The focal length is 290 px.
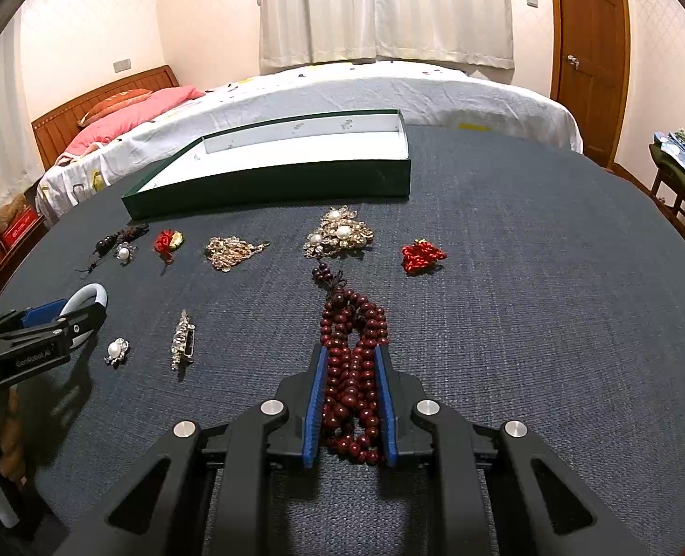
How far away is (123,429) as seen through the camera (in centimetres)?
10.7

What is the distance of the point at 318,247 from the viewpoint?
189mm

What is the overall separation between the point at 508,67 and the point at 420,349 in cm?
209.9

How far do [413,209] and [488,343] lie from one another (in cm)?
13.0

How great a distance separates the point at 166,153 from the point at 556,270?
32.76 inches

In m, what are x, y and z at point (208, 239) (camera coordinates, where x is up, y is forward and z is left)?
(0.033, 0.225, 0.114)

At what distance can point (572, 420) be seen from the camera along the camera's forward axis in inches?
3.48

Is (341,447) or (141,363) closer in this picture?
(341,447)

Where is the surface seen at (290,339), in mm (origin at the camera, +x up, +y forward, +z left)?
(-32, 145, 27)

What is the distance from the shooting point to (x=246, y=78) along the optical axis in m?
1.645

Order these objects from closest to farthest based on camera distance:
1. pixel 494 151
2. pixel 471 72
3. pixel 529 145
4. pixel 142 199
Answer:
pixel 142 199 → pixel 494 151 → pixel 529 145 → pixel 471 72

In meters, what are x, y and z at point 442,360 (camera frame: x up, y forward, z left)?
(-0.039, 0.126, -0.047)

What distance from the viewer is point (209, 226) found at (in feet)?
0.788

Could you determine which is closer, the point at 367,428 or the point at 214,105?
the point at 367,428

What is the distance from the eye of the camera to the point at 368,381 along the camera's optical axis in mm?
110

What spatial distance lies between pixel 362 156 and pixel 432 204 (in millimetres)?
125

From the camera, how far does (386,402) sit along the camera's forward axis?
7.8 cm

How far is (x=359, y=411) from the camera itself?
4.06 inches

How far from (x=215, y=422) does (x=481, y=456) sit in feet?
0.369

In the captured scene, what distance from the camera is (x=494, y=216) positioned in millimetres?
207

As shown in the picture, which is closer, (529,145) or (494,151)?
(494,151)

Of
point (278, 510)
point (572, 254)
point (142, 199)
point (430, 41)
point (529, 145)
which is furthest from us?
point (430, 41)

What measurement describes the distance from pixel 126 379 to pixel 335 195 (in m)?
0.212
